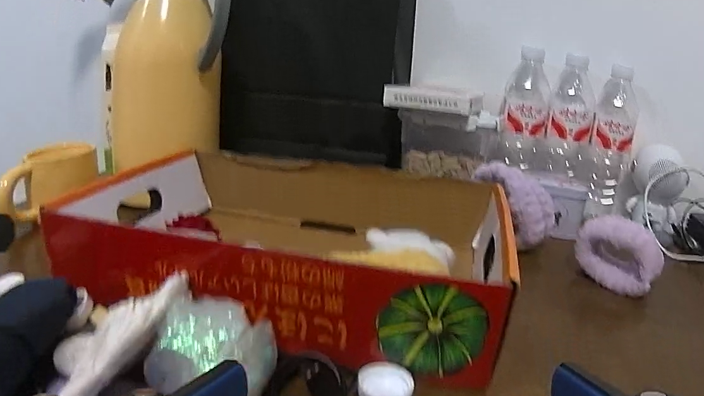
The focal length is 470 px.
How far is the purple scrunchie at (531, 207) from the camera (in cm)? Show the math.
Actual size ≈ 9.3 cm
Opposite edges: (495, 161), (544, 238)
Apparent size = sqrt((544 - 495)^2 + (238 - 161)^2) = 91 px
Distance from the camera = focal length * actual size / apparent size = 470 * 9.3 / 91 = 48.0 cm
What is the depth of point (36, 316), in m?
0.209
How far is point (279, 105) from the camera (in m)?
0.576
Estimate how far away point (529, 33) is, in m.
0.581
